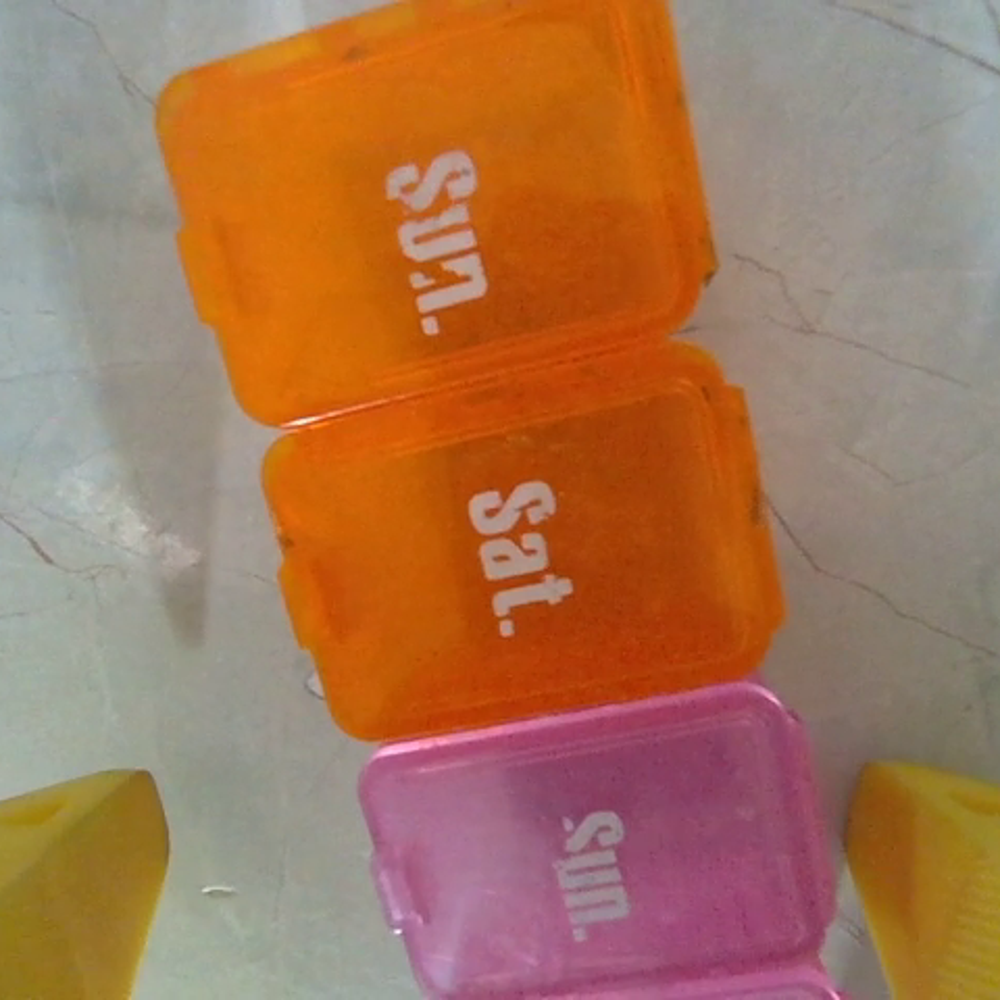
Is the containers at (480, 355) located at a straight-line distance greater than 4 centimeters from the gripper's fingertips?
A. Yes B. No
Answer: A.
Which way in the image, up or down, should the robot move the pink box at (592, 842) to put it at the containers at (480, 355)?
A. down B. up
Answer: B.
